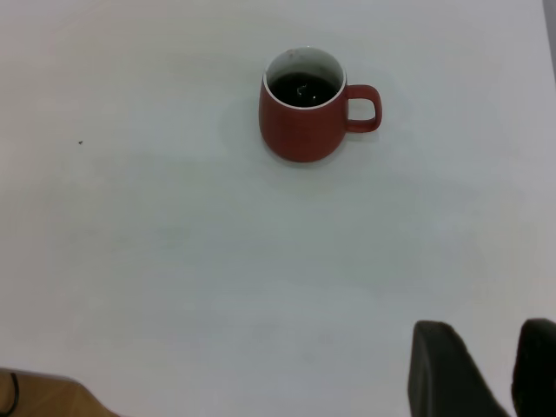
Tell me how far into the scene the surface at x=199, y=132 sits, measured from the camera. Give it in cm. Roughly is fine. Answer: 60 centimetres
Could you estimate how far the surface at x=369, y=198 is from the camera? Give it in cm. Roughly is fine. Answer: 55 centimetres
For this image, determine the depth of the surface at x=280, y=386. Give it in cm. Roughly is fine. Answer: 46 centimetres
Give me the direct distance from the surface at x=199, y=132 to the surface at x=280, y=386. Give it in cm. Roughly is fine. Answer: 29 centimetres
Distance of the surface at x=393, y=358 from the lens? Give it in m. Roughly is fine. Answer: 0.47 metres
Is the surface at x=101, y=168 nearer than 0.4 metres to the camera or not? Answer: No
